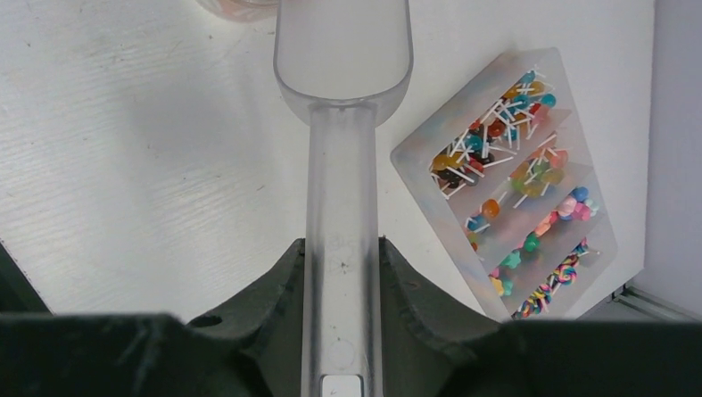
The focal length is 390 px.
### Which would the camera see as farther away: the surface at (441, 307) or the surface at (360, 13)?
The surface at (360, 13)

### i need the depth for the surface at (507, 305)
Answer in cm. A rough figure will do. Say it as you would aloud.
Forty-three centimetres

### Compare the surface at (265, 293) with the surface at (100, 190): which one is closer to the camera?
The surface at (265, 293)

